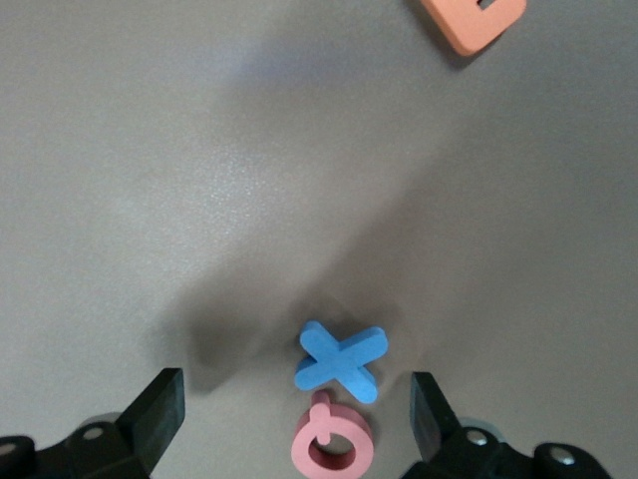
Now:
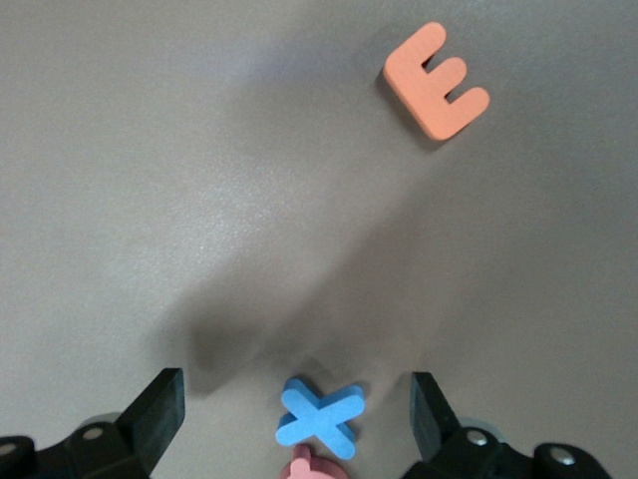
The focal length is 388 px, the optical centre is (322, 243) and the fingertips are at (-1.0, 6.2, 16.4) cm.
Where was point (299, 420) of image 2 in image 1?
[319, 363]
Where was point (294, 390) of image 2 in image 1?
[313, 331]
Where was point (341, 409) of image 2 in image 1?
[363, 351]
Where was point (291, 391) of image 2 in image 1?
[310, 332]
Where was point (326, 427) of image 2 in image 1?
[347, 370]
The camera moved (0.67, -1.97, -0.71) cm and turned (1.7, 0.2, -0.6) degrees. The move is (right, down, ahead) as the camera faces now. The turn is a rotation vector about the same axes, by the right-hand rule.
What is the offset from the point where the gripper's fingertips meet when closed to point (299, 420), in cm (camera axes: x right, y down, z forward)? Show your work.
In image 1: (319, 363)
Lens distortion: small
Without the rotation = (319, 363) rotated by (-1.7, -0.2, 0.6) degrees = (316, 376)
Shift in y = 376 - 420 = -44 px
Pixels from centre = 376 - 243 = 133 px
Depth = (focal length * move down - pixels from centre * move ahead) / shift = (388 * (-1.97) - 133 * (-0.71)) / (-44) = (-764.36 - (-94.43)) / (-44) = -669.93 / (-44) = 15.2 cm
Right of the camera = (x - centre x) * depth / focal length = (299 - 322) * 15.2 / 388 = -0.9 cm
Down from the camera = (y - centre y) * depth / focal length = (420 - 243) * 15.2 / 388 = 6.9 cm
From the fingertips = (right, down, depth) - fingertips = (-0.9, 6.9, 15.2) - (-1.0, 6.2, 16.4) = (0.1, 0.7, -1.2) cm
Between the fingers? yes
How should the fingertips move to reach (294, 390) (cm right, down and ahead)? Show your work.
In image 1: (313, 331)
Lens distortion: small
Without the rotation = (313, 331) rotated by (-1.7, -0.2, 0.6) degrees = (311, 343)
Shift in y = 343 - 390 = -47 px
Pixels from centre = 343 - 243 = 100 px
Depth = (focal length * move down - pixels from centre * move ahead) / shift = (388 * (-1.97) - 100 * (-0.71)) / (-47) = (-764.36 - (-71)) / (-47) = -693.36 / (-47) = 14.8 cm
Right of the camera = (x - centre x) * depth / focal length = (294 - 322) * 14.8 / 388 = -1.1 cm
Down from the camera = (y - centre y) * depth / focal length = (390 - 243) * 14.8 / 388 = 5.6 cm
From the fingertips = (right, down, depth) - fingertips = (-1.1, 5.6, 14.8) - (-1.0, 6.2, 16.4) = (-0.1, -0.6, -1.6) cm
Between the fingers? yes
